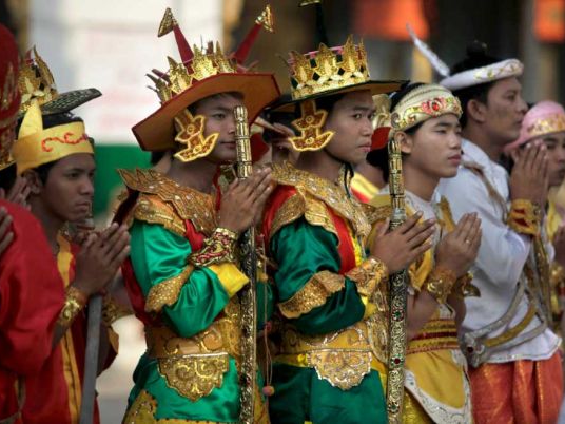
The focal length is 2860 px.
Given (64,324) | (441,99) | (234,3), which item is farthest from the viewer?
(234,3)

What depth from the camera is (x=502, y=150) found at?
14478 millimetres

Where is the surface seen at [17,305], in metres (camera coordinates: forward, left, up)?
(8.38, 0.78, -0.27)

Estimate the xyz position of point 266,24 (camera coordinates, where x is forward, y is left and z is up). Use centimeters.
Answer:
(1095, 6, 71)

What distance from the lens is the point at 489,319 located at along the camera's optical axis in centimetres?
1289

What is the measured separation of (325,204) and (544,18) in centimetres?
2653

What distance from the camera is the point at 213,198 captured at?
10509mm

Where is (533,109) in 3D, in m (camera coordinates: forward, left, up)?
(14.86, -1.30, 0.53)

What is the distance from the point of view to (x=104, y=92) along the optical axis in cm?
2876

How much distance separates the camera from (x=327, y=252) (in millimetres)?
10413

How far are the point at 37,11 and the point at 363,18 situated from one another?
7.32m

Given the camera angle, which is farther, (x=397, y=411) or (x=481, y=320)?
(x=481, y=320)

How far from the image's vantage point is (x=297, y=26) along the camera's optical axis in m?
34.2

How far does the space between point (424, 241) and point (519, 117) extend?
10.1 ft

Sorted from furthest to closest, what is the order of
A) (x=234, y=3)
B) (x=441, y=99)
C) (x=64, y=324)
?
(x=234, y=3), (x=441, y=99), (x=64, y=324)

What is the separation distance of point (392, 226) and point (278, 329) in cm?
60

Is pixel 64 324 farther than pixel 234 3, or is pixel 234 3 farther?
pixel 234 3

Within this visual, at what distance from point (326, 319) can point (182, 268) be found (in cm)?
65

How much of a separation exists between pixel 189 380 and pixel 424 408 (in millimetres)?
1637

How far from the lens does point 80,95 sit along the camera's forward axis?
10723mm

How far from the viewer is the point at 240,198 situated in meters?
9.85

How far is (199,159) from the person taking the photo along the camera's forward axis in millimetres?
10416
